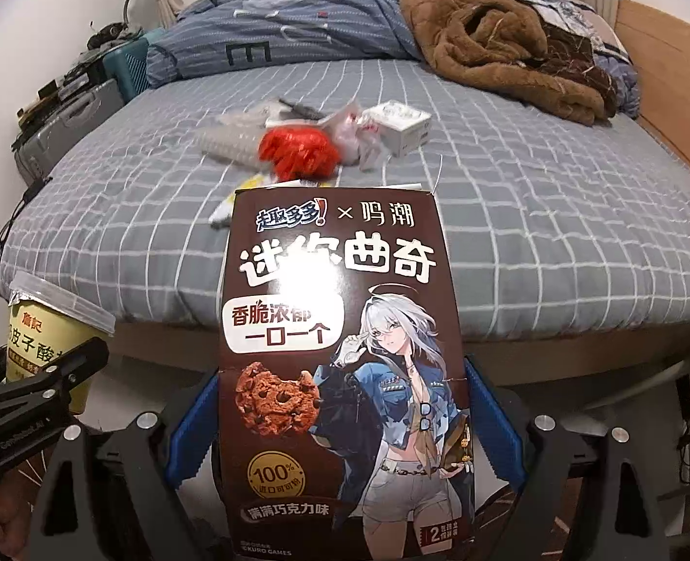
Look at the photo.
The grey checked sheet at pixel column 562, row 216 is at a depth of 0.275 m.
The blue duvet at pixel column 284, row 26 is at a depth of 0.671 m.
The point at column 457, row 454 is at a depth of 0.085 m.
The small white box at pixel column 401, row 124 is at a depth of 0.327 m.
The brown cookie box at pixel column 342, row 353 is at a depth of 0.097 m.
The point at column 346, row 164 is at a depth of 0.331 m.
